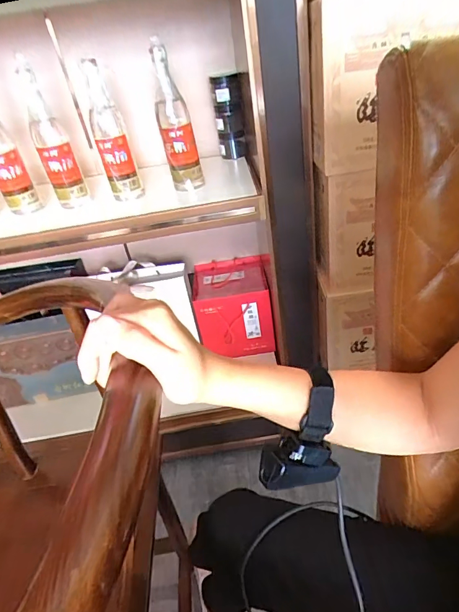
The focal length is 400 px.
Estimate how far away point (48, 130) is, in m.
0.774
